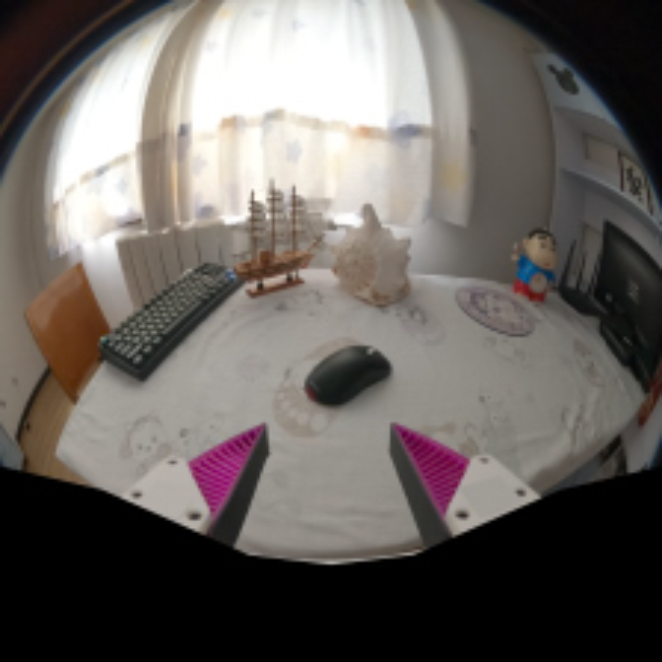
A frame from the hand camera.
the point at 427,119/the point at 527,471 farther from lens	point at 427,119
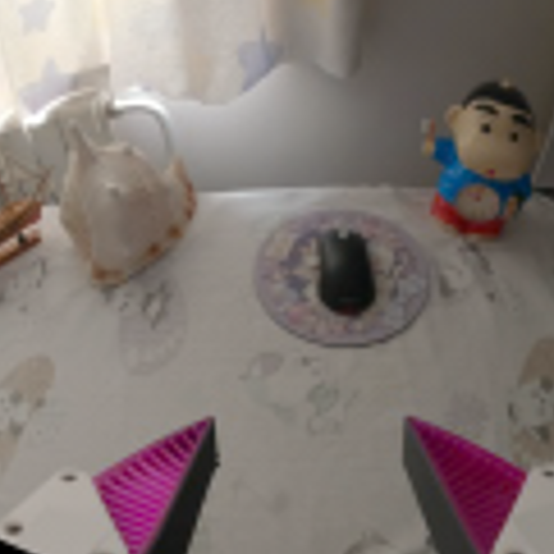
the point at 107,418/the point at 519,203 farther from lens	point at 519,203
